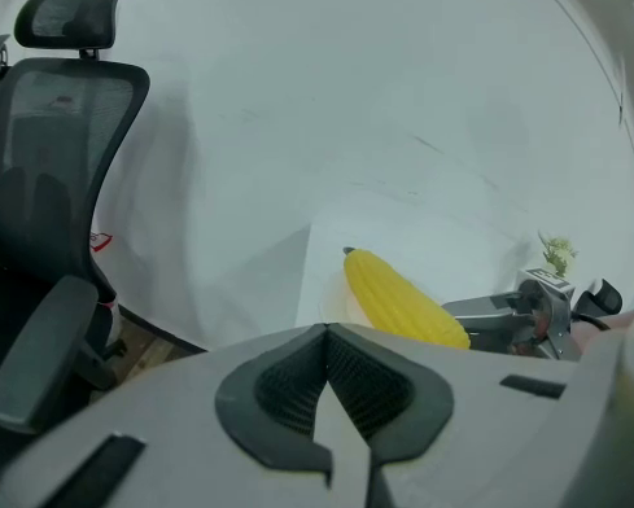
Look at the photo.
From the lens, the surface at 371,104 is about 39 centimetres away.
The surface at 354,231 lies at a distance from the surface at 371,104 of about 33 centimetres.
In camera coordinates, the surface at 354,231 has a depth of 53 centimetres.
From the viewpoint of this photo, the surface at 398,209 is 50 centimetres away.
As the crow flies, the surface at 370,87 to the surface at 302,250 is 47 centimetres.
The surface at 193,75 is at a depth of 36 centimetres.
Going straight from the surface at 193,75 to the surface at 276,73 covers 24 centimetres.
